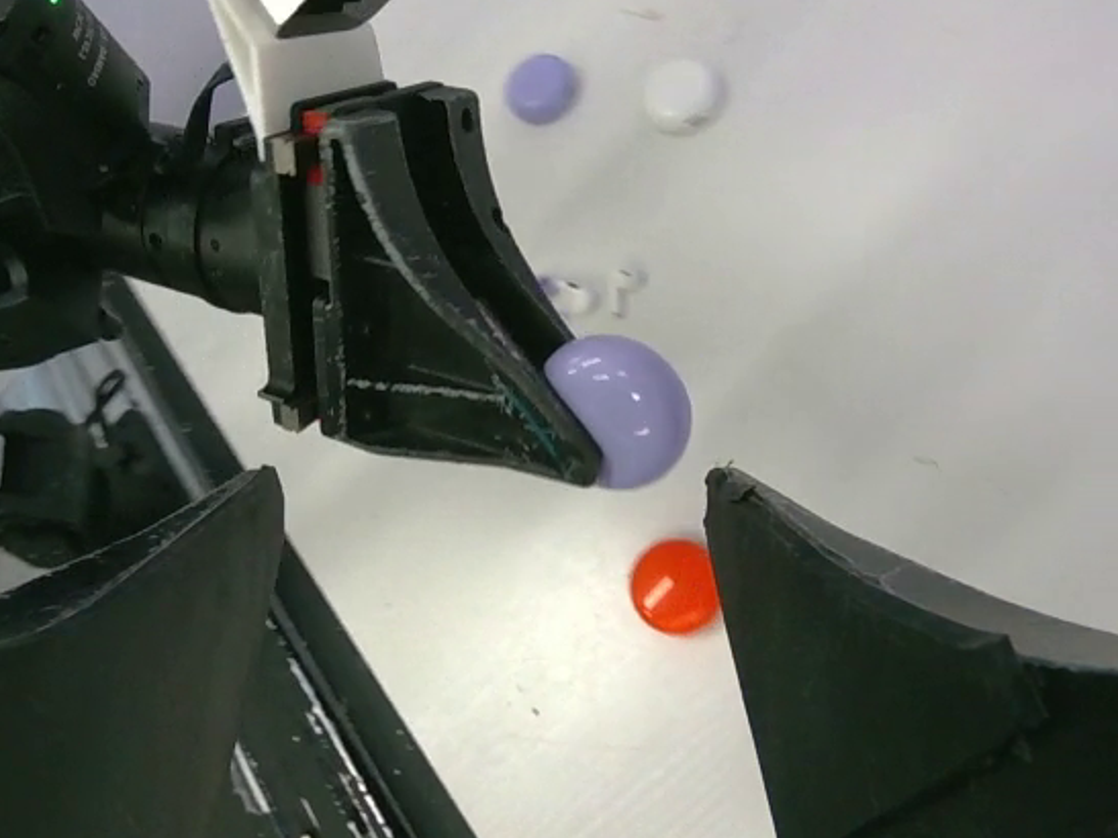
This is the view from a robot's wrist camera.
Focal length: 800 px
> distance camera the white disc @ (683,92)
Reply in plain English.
The camera depth at the white disc @ (683,92) is 502 mm.
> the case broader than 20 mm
yes
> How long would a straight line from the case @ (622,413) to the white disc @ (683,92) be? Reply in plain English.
The distance of the case from the white disc @ (683,92) is about 342 mm.
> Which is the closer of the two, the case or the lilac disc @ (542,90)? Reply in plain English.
Depth-wise, of the case and the lilac disc @ (542,90), the nearer is the case.
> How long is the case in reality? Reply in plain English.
The overall length of the case works out to 47 mm.
